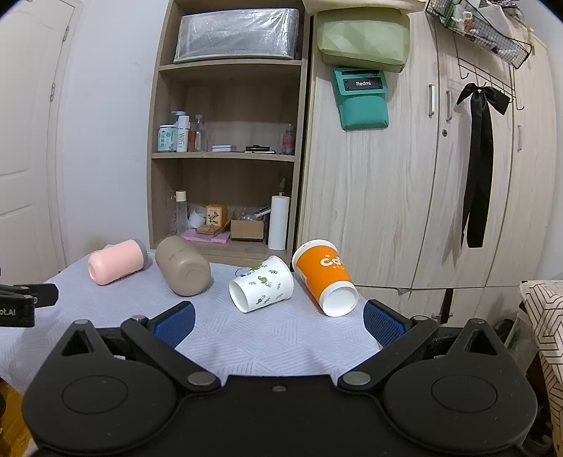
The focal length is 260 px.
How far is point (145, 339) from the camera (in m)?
0.071
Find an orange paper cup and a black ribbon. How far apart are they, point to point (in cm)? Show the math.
Orange paper cup: at (317, 262), depth ≈ 43.0 cm
Black ribbon: at (479, 172), depth ≈ 54.4 cm
Offset across the image ≈ 54.3 cm
Depth offset = 54.4 − 43.0 = 11.4 cm
Total distance = √(offset across the image² + depth offset²) = √(54.3² + 11.4²) = 55.5 cm
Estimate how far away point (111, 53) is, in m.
0.890
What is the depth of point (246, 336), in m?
0.328
